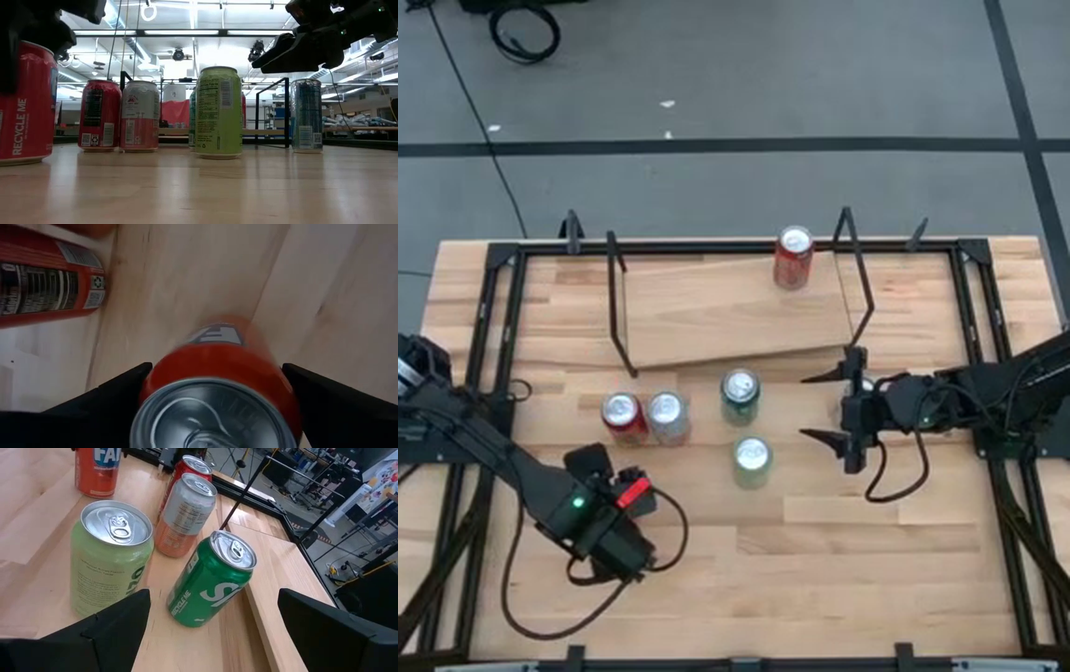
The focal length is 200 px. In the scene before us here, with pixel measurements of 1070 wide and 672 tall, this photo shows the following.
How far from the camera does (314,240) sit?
148 millimetres

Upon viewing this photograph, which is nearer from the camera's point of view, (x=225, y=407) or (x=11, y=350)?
(x=225, y=407)

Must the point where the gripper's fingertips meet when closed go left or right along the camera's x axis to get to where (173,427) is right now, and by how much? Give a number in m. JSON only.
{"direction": "left", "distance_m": 0.020}

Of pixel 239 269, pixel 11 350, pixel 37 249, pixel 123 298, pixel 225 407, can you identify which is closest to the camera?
pixel 225 407

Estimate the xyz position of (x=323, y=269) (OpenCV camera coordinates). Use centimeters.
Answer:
(9.3, -5.2, 15.1)

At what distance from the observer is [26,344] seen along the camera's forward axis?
213 millimetres

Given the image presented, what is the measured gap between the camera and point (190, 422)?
0.072 meters

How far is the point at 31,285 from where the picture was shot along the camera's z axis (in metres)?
0.117

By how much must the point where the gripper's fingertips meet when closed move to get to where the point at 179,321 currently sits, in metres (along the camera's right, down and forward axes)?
(-0.029, -0.033, 0.069)

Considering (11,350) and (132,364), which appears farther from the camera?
(11,350)

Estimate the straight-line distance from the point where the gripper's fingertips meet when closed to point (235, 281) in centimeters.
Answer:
8.7

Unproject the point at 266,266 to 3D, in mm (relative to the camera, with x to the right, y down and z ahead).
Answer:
(52, -56, 158)

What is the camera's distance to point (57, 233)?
0.183m

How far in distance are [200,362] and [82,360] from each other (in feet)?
0.591

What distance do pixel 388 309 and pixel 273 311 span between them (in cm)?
8.3

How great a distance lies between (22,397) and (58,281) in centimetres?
17.9

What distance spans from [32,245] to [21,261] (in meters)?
0.015

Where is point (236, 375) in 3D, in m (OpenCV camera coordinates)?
(0.012, 0.013, 0.069)

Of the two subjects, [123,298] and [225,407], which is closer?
[225,407]

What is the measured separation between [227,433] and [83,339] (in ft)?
0.602

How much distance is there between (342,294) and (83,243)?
0.222 metres

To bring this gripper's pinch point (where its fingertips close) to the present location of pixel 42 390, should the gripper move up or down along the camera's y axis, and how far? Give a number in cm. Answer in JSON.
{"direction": "down", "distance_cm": 3.9}

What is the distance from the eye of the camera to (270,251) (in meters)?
0.155

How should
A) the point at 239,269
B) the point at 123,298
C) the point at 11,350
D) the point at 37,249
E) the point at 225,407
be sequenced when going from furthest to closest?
1. the point at 11,350
2. the point at 123,298
3. the point at 239,269
4. the point at 37,249
5. the point at 225,407

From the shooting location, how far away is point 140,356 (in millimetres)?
193

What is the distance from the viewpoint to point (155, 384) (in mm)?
71

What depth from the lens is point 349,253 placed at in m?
0.146
